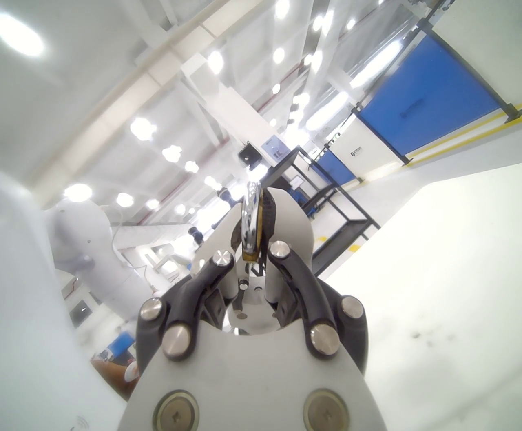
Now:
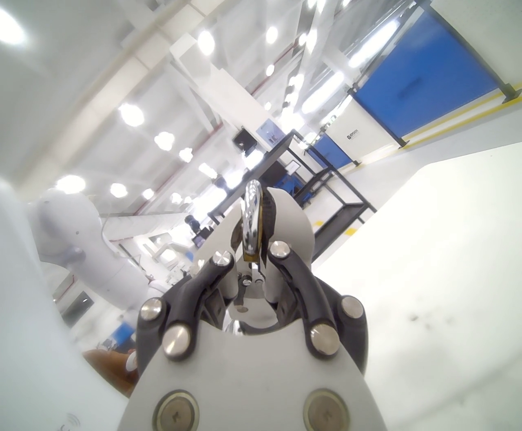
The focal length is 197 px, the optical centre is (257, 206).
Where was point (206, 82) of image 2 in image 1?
[215, 99]
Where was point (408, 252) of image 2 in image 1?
[411, 269]
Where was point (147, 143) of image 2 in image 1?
[155, 155]
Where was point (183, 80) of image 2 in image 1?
[192, 96]
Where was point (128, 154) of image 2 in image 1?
[136, 165]
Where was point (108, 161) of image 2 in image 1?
[116, 171]
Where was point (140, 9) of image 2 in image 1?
[155, 29]
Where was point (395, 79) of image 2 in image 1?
[397, 99]
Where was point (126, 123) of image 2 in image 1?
[135, 136]
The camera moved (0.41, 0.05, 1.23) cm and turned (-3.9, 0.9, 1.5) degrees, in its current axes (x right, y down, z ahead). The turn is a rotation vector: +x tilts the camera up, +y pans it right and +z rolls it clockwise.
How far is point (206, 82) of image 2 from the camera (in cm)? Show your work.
Same point in image 1: (215, 99)
Lens distortion: small
Without the rotation = (215, 99) rotated by (3.9, -0.9, -1.5) degrees = (207, 82)
Parallax in x = 207 - 206 = 1 px, too small to triangulate
Depth by eye: about 329.6 cm
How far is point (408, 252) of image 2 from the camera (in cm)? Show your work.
Same point in image 1: (411, 269)
Lens distortion: too large to triangulate
Depth by eye: about 36.3 cm
